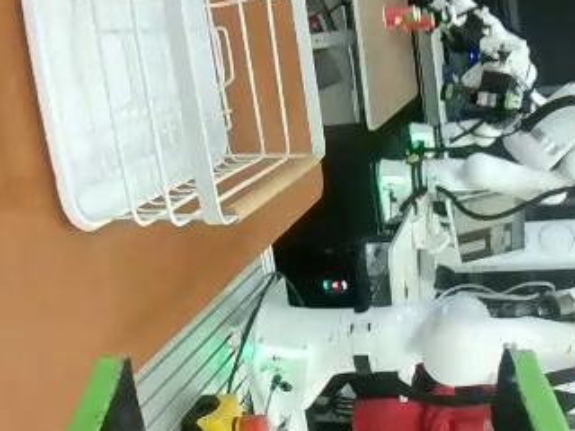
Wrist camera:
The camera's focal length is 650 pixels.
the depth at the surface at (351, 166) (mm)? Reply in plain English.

Relative to the camera, the surface at (351, 166) sits at a depth of 2129 mm.

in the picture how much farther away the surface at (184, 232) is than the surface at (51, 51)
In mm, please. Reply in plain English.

The front-to-back separation from the surface at (51, 51) back to the surface at (184, 232) is 211 mm.

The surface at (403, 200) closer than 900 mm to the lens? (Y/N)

N

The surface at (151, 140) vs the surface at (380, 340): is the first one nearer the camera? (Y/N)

Y

